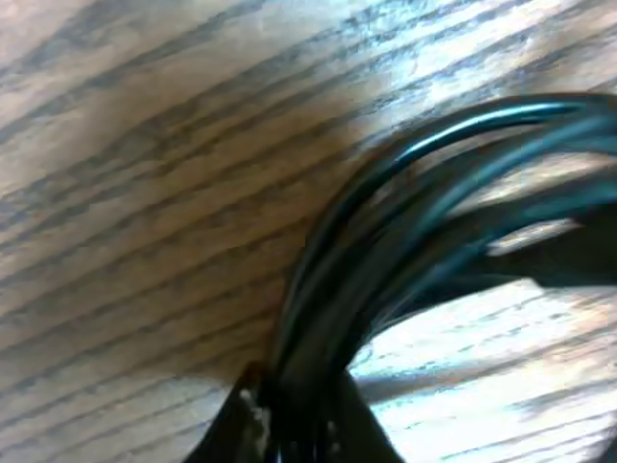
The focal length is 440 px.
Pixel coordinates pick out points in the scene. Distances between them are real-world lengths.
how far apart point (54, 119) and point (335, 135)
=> Around 5.3 centimeters.
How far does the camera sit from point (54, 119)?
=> Around 8.2 centimeters.
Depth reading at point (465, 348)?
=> Around 10.1 centimeters.
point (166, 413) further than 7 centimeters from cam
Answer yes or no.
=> Yes.
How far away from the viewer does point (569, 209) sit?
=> Around 9.1 centimeters.
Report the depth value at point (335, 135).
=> Around 8.6 centimeters.
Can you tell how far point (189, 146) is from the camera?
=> Around 8.5 centimeters.
